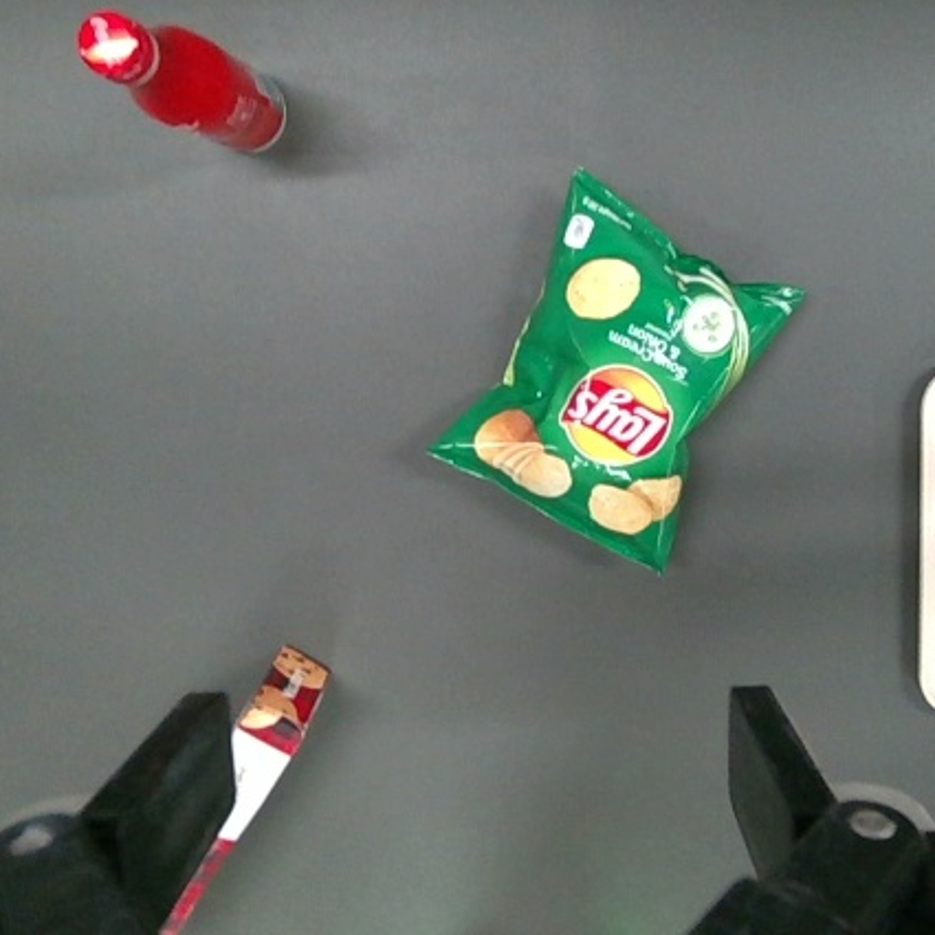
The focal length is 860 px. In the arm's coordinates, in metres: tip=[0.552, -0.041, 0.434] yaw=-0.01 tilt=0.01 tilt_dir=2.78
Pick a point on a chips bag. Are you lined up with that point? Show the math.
Chips bag: at (641, 335)
Where the gripper would land: (520, 405)
Offset right in the image ~ 0.073 m
Offset up in the image ~ 0.045 m
Image right, in the arm's axes = (cos(yaw), sin(yaw)) = (cos(-0.01), sin(-0.01)) = (1.000, -0.010)
Image up, in the arm's axes = (-sin(yaw), cos(yaw)) = (0.010, 1.000)
Move = offset right * image right + offset up * image up = 0.073 * (1.000, -0.010) + 0.045 * (0.010, 1.000) = (0.073, 0.044) m
Goal = tip + move = (0.552, -0.041) + (0.073, 0.044) = (0.625, 0.003) m
Distance to move = sqrt(0.073**2 + 0.044**2) = 0.085 m
Lined up (within 0.02 m)? 0.085 >= 0.02, so no
